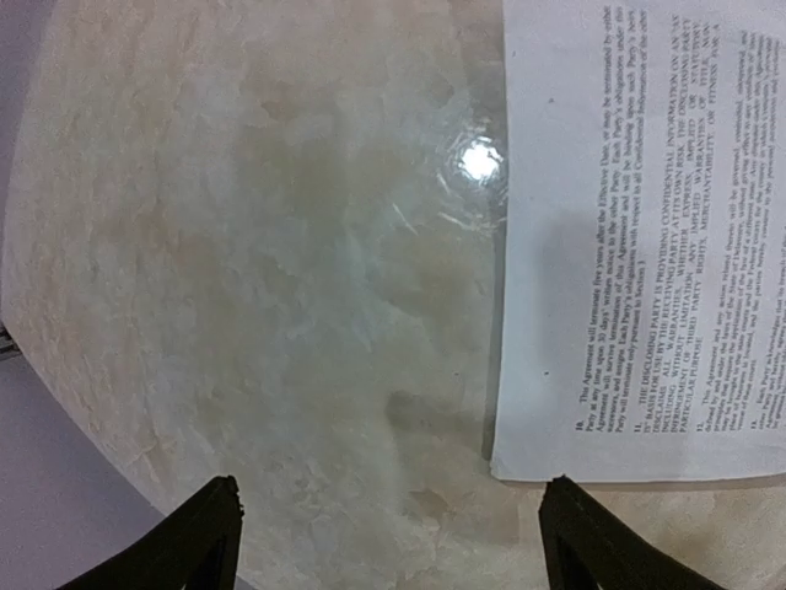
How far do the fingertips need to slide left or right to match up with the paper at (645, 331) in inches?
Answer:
3.9 in to the right.
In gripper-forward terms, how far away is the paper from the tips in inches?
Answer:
2.4 in.
